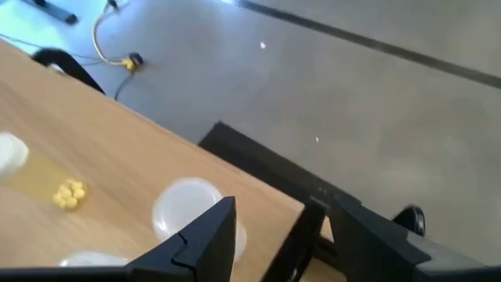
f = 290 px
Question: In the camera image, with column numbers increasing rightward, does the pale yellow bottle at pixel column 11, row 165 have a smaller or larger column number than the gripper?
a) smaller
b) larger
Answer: a

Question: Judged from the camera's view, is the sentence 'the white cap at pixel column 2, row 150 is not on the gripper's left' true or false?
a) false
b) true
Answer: a

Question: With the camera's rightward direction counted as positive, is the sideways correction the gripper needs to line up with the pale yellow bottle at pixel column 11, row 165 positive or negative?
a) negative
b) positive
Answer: a

